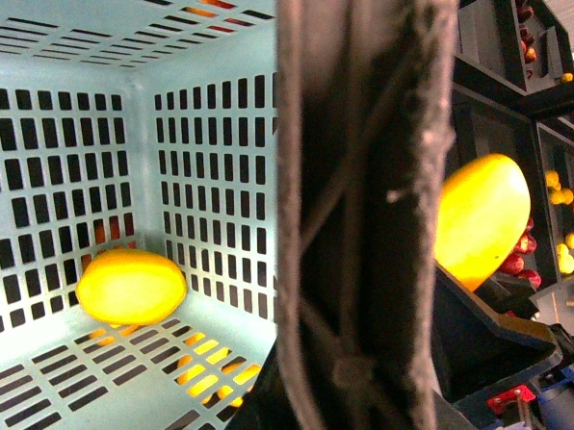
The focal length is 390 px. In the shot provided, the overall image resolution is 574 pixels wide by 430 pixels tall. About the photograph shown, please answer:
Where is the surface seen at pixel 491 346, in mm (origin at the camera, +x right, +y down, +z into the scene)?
(82, 53, 153)

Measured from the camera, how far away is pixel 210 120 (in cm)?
28.0

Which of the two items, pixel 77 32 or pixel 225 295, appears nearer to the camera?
pixel 77 32

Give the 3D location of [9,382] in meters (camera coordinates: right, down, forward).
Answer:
(-0.191, 0.115, 0.258)

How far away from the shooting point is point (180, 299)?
329 mm

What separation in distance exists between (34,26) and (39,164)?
0.105 metres

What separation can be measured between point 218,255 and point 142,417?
4.94 inches

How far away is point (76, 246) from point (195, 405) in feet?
0.510

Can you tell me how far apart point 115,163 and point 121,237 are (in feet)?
0.211

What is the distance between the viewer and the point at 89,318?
1.034ft

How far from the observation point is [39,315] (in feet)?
0.946

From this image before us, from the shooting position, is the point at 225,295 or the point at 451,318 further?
the point at 225,295

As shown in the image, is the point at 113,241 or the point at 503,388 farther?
the point at 113,241

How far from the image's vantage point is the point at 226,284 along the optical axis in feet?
1.025

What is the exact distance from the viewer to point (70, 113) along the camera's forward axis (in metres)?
0.279

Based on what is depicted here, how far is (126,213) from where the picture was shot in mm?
329

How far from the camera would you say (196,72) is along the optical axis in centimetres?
27.7

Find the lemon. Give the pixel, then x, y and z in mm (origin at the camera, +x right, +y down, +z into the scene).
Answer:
(130, 285), at (-122, 55, 296)
